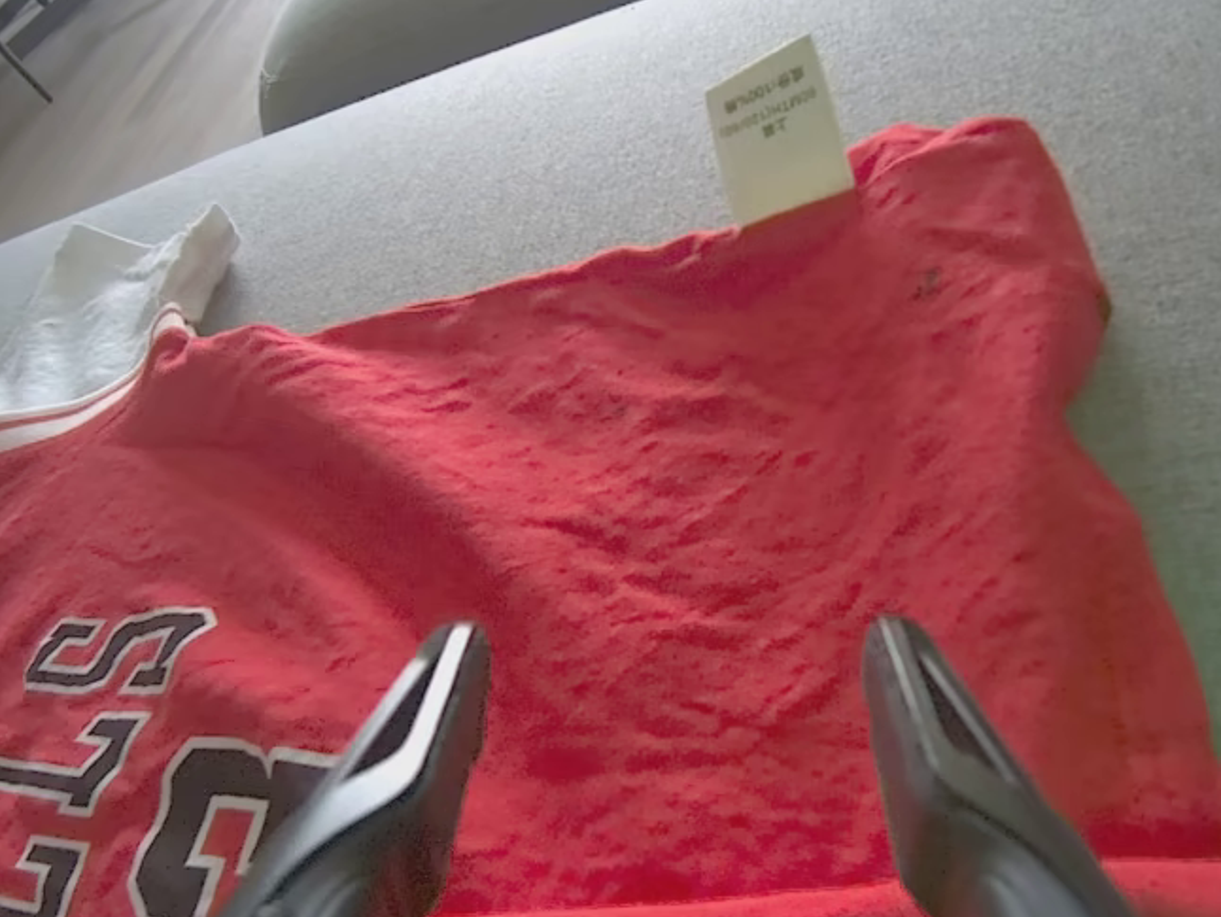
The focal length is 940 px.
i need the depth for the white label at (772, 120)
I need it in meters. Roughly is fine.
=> 0.19 m
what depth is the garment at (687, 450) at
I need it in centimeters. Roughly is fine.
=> 19 cm
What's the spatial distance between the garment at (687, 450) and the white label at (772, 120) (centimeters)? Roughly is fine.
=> 7 cm
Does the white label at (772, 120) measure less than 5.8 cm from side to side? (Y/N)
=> Y
